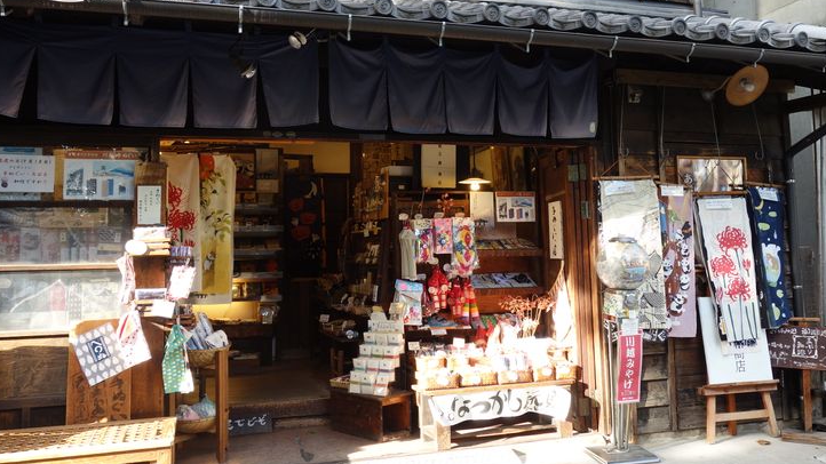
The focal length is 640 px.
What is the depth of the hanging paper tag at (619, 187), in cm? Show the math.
Opposite edges: (600, 189), (633, 187)
Physical size ≈ 37.6 cm
Size in pixels = √((633 - 600)² + (189 - 187)²) = 33 px
Distance = focal length × physical size / size in pixels = 640 × 37.6 / 33 = 729.2 cm
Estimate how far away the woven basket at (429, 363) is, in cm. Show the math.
Opposite edges: (415, 363), (447, 363)
Physical size ≈ 36.9 cm
Size in pixels = 447 - 415 = 32 px
Distance = focal length × physical size / size in pixels = 640 × 36.9 / 32 = 738.0 cm
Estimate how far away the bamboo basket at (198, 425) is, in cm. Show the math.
Opposite edges: (176, 426), (215, 425)
Physical size ≈ 40.0 cm
Size in pixels = √((215 - 176)² + (426 - 425)²) = 39 px
Distance = focal length × physical size / size in pixels = 640 × 40.0 / 39 = 656.4 cm
